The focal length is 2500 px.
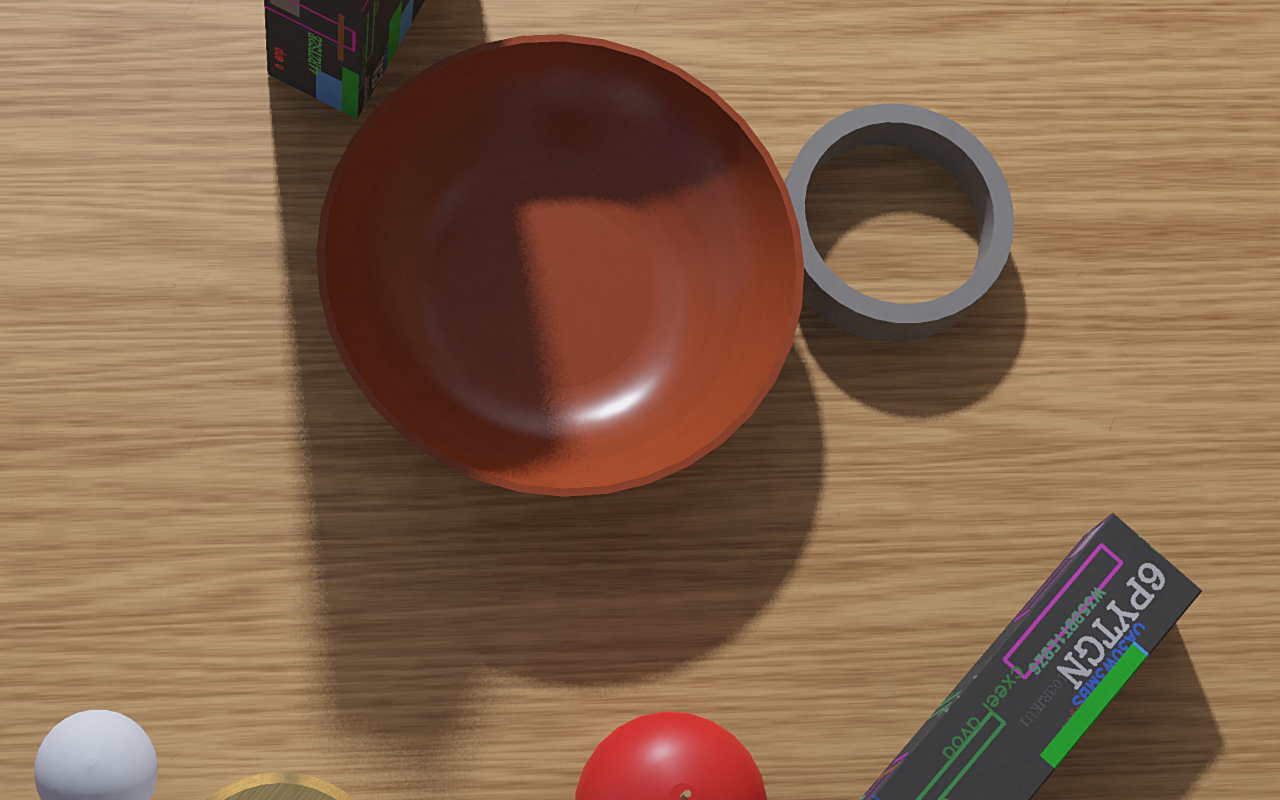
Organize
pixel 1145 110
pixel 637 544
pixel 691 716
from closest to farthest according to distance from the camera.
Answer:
1. pixel 691 716
2. pixel 637 544
3. pixel 1145 110

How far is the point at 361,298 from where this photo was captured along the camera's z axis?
3.101ft

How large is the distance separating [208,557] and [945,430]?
0.950 ft

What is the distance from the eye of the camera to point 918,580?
0.966 m

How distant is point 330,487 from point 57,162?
0.549ft

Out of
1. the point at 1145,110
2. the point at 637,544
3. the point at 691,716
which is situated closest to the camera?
the point at 691,716

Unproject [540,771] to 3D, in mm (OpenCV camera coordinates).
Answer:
(-37, 138, 927)

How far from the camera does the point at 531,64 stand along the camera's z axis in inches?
38.15

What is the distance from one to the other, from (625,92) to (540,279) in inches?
3.16

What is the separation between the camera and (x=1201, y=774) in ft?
3.143

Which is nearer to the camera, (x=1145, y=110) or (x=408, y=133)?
(x=408, y=133)

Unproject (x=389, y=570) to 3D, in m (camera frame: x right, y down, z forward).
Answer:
(-0.094, 0.064, 0.941)

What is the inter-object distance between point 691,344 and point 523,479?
9.6cm

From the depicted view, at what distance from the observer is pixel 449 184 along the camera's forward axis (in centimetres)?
97.7

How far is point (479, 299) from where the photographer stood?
972 millimetres

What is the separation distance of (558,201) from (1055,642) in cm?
25.8

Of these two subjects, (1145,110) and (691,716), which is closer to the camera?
(691,716)

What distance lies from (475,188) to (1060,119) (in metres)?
0.244

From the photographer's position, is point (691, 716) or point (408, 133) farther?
point (408, 133)

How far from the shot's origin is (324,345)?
3.160 feet

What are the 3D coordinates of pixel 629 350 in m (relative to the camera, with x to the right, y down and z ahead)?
(-0.004, -0.019, 0.973)

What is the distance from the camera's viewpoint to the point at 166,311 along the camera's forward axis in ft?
3.147

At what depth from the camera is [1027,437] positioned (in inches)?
38.89
